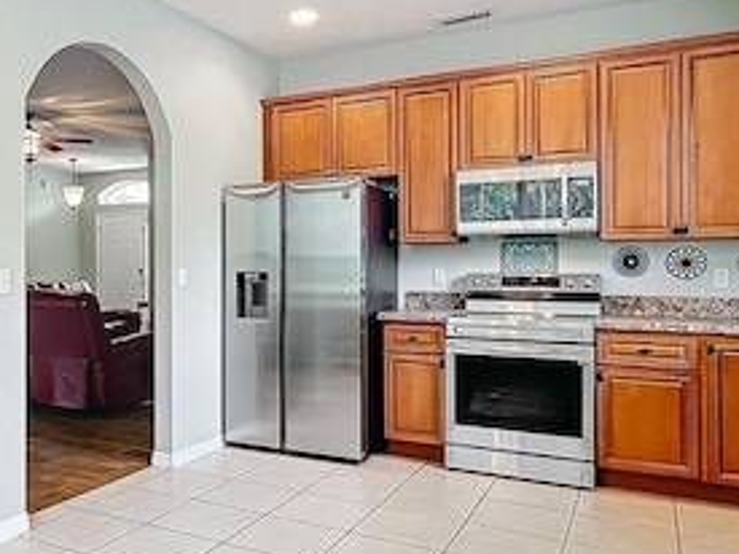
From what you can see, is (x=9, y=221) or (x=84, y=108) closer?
(x=9, y=221)

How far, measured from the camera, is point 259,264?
15.4 ft

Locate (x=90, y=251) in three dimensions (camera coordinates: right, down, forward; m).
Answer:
(-4.15, -0.38, 10.40)

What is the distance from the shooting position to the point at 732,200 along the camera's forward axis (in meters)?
4.43

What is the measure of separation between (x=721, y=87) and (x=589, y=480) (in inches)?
85.0

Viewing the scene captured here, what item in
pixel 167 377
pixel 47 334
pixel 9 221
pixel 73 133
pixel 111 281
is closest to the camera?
pixel 9 221

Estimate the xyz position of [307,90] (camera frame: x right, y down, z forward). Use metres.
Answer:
(-0.49, -1.37, 5.48)

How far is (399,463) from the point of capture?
4.61 meters

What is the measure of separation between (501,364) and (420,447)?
0.73 m

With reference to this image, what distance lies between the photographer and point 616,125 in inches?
180

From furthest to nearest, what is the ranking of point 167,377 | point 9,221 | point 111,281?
point 111,281 > point 167,377 > point 9,221

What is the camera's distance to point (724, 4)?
4711 millimetres

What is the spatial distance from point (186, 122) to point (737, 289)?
3225mm

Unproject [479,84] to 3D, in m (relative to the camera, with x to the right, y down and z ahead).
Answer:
(0.60, -1.16, 4.78)

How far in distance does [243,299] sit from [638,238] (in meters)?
2.27

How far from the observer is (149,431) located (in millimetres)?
5154

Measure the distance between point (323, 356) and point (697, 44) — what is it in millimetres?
2602

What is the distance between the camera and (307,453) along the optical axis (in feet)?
15.2

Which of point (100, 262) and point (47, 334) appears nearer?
point (47, 334)

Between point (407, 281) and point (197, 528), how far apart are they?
245 centimetres

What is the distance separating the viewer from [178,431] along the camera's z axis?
428 cm

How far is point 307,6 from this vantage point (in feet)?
14.3

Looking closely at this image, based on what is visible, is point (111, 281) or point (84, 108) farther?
point (111, 281)
